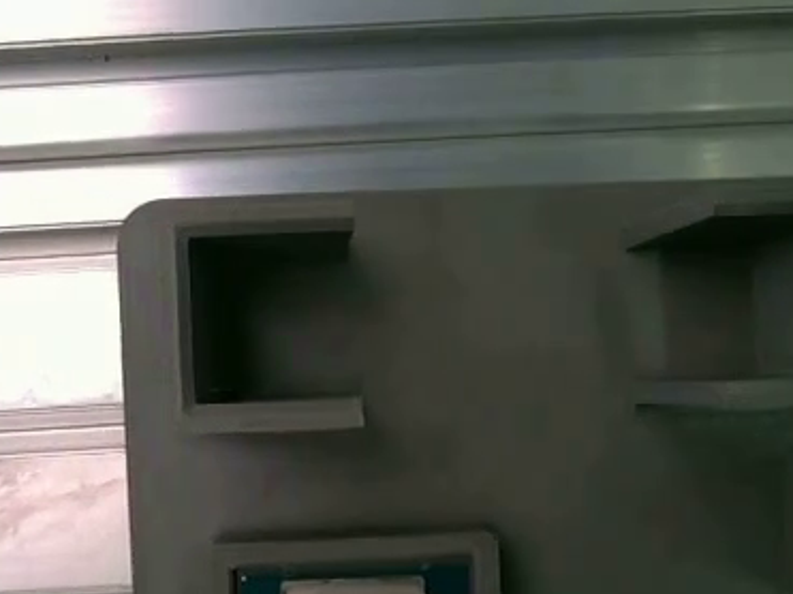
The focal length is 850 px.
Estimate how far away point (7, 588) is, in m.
0.186
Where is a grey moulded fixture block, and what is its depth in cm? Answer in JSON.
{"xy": [768, 304], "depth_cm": 17.2}
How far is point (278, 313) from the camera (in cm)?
18.0
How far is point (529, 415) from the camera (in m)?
0.180
